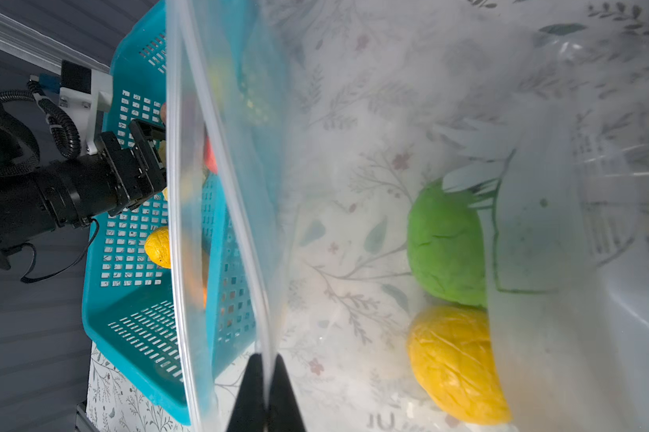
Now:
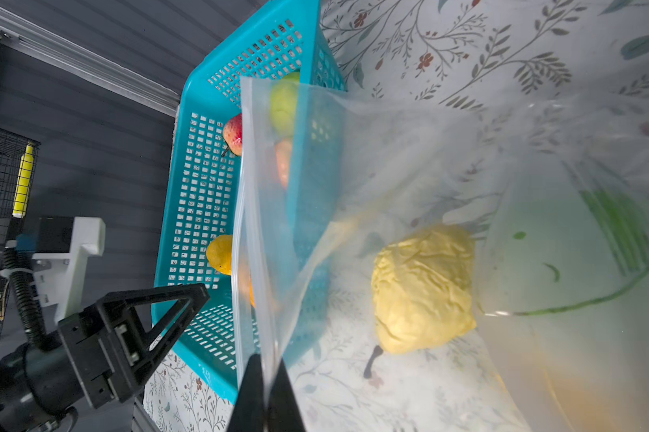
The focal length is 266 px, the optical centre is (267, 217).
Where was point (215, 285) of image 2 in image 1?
[158, 280]
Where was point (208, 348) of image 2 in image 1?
[143, 351]
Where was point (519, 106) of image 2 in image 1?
[445, 90]
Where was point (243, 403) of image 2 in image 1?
on the gripper
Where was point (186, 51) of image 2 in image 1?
[120, 22]
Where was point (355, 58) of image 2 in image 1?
[296, 37]
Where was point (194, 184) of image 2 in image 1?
hidden
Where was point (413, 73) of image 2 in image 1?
[351, 55]
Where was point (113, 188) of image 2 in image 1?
hidden
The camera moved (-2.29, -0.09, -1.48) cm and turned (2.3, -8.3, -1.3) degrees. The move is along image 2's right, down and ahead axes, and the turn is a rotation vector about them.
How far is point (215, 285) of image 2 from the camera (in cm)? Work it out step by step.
Same point in image 1: (158, 280)
Lens distortion: small
With the camera's turn undone = (158, 280) rotated by (-2.3, 8.3, 1.3) degrees = (198, 286)
Parallax in x = 198 - 215 = -17 px
Pixels from centre = 198 - 267 = -69 px
Depth = (focal length · move right - pixels from centre · move ahead) / parallax = (266 · (-2.29) - (-69) · (-1.48)) / (-17) = (-609.14 - 102.12) / (-17) = -711.26 / (-17) = 41.8 cm
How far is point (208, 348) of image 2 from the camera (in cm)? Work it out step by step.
Same point in image 1: (143, 351)
Lens distortion: small, but non-square pixels can throw off triangulation
Depth by eye ≈ 29.1 cm
